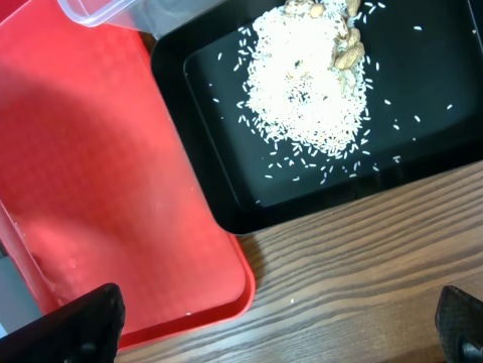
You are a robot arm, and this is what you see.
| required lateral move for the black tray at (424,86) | right |
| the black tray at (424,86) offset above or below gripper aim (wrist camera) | up by 3 cm |
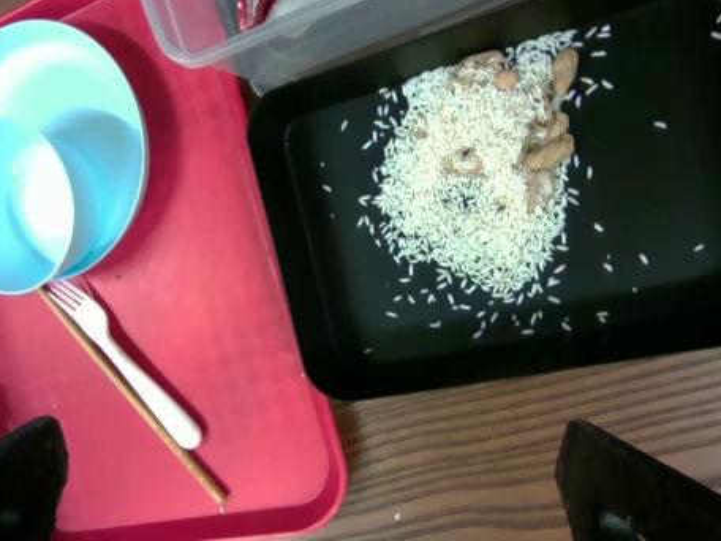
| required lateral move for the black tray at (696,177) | right |
